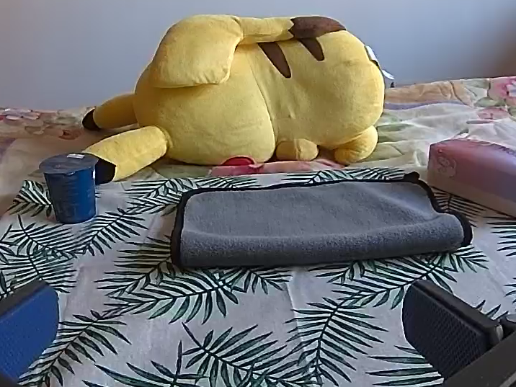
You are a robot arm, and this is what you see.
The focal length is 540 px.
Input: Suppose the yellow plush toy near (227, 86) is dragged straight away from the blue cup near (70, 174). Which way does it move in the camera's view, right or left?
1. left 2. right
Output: 2
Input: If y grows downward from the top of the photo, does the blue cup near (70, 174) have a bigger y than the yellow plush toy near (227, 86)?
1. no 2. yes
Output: 2
